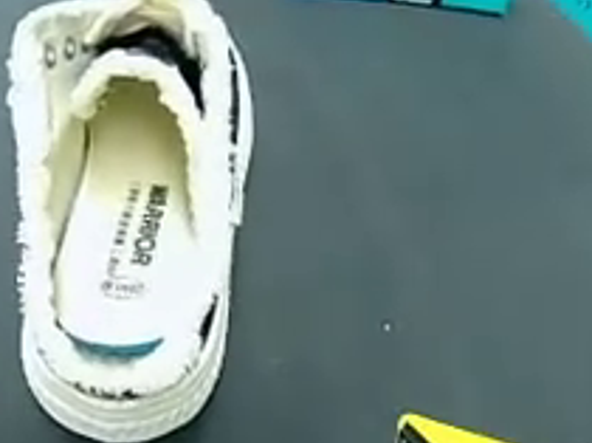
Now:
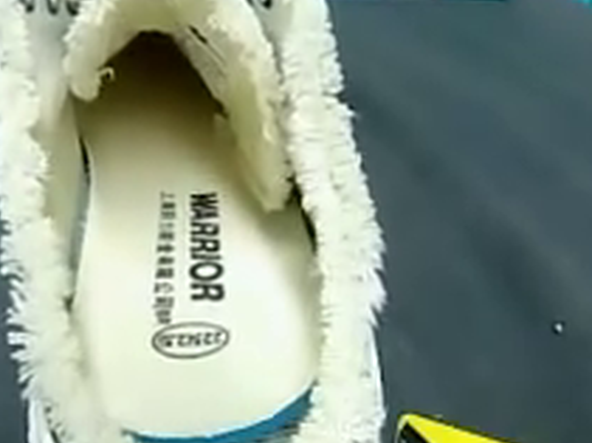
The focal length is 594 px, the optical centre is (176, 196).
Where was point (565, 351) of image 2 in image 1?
[389, 340]
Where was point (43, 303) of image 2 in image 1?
[37, 265]
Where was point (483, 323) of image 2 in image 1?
[334, 306]
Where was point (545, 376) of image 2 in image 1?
[365, 354]
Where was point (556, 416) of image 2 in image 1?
[362, 383]
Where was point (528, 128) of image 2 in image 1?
[451, 156]
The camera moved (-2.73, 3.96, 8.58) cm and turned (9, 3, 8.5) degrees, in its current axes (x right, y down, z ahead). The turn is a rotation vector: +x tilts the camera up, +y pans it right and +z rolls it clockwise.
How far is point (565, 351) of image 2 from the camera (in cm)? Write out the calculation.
Match in image 1: (389, 340)
Lens distortion: too large to triangulate
Depth by eye ≈ 14.9 cm
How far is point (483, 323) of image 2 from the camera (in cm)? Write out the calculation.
Match in image 1: (334, 306)
Lens distortion: too large to triangulate
Depth by eye ≈ 16.2 cm
